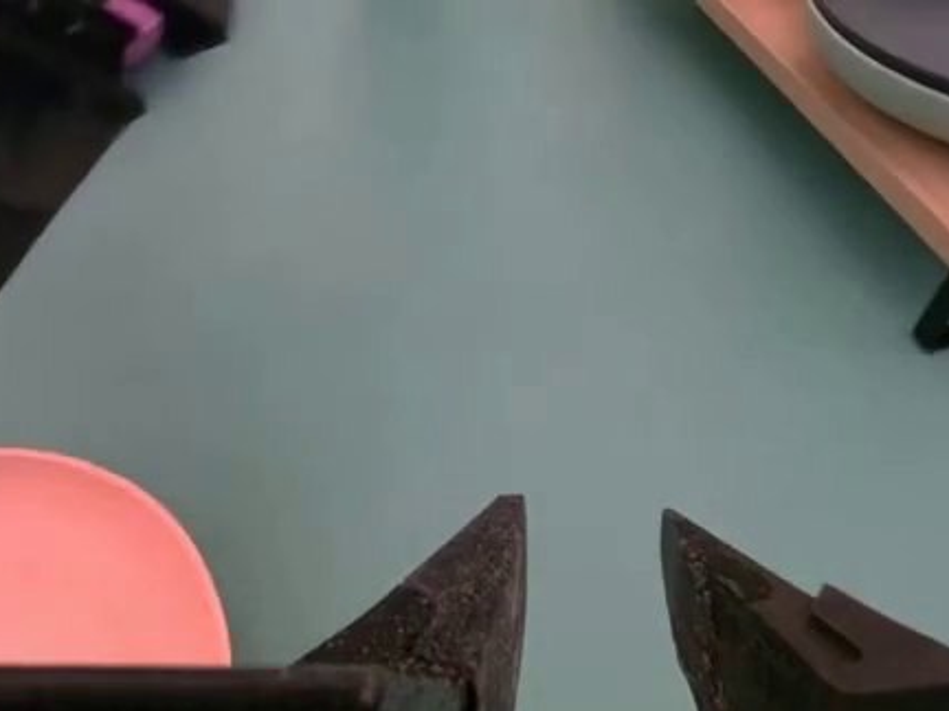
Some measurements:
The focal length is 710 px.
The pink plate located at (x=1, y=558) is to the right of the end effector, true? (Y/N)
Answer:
N
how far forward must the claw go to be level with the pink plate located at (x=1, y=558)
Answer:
96 mm
